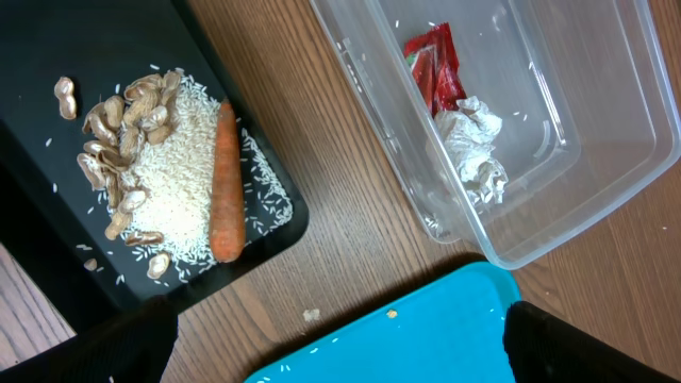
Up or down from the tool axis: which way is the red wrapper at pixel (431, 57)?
up

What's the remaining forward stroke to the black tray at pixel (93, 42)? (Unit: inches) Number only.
8.1

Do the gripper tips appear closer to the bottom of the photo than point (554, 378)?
no

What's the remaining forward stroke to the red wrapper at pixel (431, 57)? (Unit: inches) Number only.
9.5

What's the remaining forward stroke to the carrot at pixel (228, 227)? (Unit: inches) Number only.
6.1

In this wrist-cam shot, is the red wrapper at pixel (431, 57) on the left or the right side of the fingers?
right

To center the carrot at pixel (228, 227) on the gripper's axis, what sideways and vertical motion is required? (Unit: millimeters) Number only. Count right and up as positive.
[-87, -67]

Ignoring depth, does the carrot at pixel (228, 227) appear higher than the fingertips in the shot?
yes

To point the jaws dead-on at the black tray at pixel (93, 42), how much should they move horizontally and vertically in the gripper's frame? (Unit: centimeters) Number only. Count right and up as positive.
[-18.5, 6.1]

